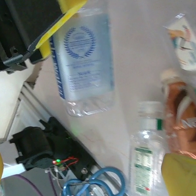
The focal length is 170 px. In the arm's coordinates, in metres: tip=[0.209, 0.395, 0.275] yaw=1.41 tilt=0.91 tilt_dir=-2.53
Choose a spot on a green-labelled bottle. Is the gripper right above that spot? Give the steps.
Green-labelled bottle: pixel (143, 158)
Going straight down, the gripper lands at: (175, 137)
Error right in the image: about -0.048 m
Error up in the image: about -0.035 m
Image right, in the arm's axes = (cos(yaw), sin(yaw)) = (cos(1.41), sin(1.41)) = (0.160, 0.987)
Image up, in the arm's axes = (-sin(yaw), cos(yaw)) = (-0.987, 0.160)
Move = error right * image right + error up * image up = -0.048 * (0.160, 0.987) + (-0.035) * (-0.987, 0.160) = (0.027, -0.053) m
Target = tip + move = (0.209, 0.395) + (0.027, -0.053) = (0.236, 0.342) m
Length of the move = sqrt(0.027^2 + (-0.053)^2) = 0.059 m
Lined up (within 0.02 m)? 0.059 >= 0.02, so no
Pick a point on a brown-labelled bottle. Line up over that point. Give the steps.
Brown-labelled bottle: pixel (187, 121)
Going straight down, the gripper lands at: (175, 137)
Error right in the image: about 0.016 m
Error up in the image: about 0.023 m
Image right, in the arm's axes = (cos(yaw), sin(yaw)) = (cos(1.41), sin(1.41)) = (0.160, 0.987)
Image up, in the arm's axes = (-sin(yaw), cos(yaw)) = (-0.987, 0.160)
Move = error right * image right + error up * image up = 0.016 * (0.160, 0.987) + 0.023 * (-0.987, 0.160) = (-0.020, 0.019) m
Target = tip + move = (0.209, 0.395) + (-0.020, 0.019) = (0.189, 0.414) m
Length of the move = sqrt((-0.020)^2 + 0.019^2) = 0.028 m
Already lined up (within 0.02 m)? 0.028 >= 0.02, so no
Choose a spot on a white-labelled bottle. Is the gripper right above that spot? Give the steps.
White-labelled bottle: pixel (186, 43)
Going straight down, the gripper lands at: (175, 137)
Error right in the image: about 0.023 m
Error up in the image: about 0.132 m
Image right, in the arm's axes = (cos(yaw), sin(yaw)) = (cos(1.41), sin(1.41)) = (0.160, 0.987)
Image up, in the arm's axes = (-sin(yaw), cos(yaw)) = (-0.987, 0.160)
Move = error right * image right + error up * image up = 0.023 * (0.160, 0.987) + 0.132 * (-0.987, 0.160) = (-0.127, 0.044) m
Target = tip + move = (0.209, 0.395) + (-0.127, 0.044) = (0.082, 0.439) m
Length of the move = sqrt((-0.127)^2 + 0.044^2) = 0.134 m
Lined up (within 0.02 m)? 0.134 >= 0.02, so no
